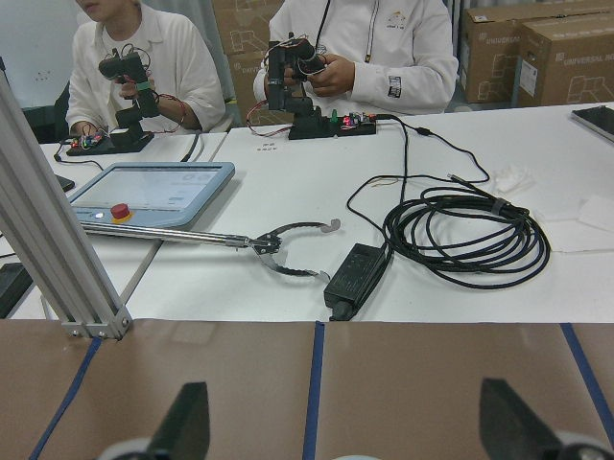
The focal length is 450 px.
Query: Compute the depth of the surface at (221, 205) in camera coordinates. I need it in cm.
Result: Somewhere near 82 centimetres.
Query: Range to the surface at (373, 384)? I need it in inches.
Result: Roughly 16 inches from the viewpoint.
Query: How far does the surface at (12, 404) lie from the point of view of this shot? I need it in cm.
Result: It's 43 centimetres away.
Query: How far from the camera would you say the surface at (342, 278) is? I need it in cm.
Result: Depth: 59 centimetres.
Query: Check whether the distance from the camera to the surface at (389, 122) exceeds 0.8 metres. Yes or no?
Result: Yes
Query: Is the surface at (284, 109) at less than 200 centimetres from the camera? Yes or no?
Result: Yes
